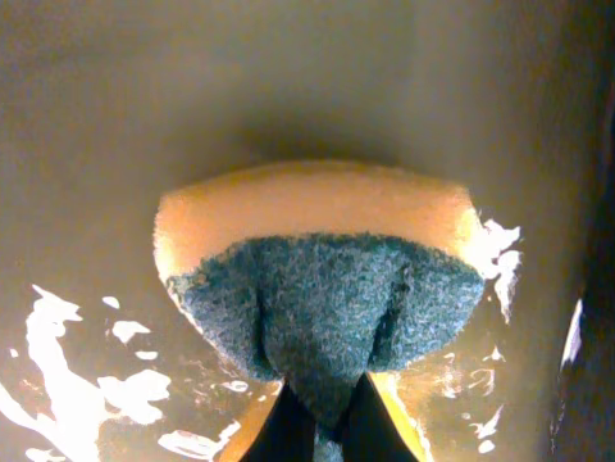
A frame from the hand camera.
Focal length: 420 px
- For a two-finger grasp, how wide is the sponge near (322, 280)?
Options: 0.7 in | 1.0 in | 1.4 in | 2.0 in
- 2.0 in
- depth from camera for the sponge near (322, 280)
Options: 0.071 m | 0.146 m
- 0.071 m
